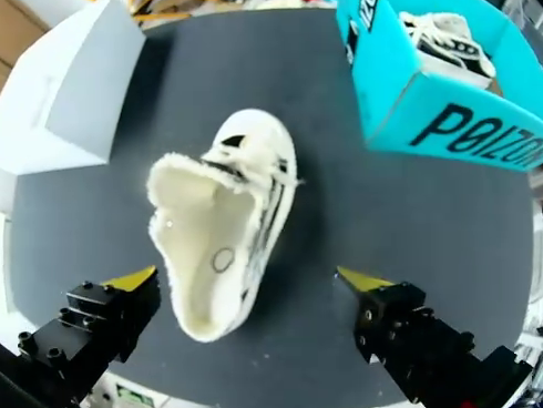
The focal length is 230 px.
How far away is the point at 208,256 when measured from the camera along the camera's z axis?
232mm

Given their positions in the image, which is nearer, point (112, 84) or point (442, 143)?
point (442, 143)

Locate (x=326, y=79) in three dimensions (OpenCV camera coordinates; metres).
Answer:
(0.084, -0.179, 0.303)

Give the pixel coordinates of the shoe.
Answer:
(221, 228)

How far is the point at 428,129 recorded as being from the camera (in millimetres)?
205

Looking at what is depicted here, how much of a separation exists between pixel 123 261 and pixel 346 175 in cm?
32.0

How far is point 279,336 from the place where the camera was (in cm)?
24.9

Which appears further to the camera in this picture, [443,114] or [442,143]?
[442,143]

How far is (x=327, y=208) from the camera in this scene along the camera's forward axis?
272 millimetres

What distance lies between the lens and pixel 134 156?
0.995 feet

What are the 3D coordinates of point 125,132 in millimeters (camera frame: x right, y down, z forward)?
(-232, -113, 312)

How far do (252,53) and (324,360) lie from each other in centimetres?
45.0

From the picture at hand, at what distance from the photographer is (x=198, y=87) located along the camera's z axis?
1.034ft

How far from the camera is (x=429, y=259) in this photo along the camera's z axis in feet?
0.819

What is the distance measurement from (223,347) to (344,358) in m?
0.151

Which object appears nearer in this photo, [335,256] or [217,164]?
[217,164]

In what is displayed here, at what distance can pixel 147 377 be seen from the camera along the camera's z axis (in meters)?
0.245

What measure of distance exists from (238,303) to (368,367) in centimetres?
20.1
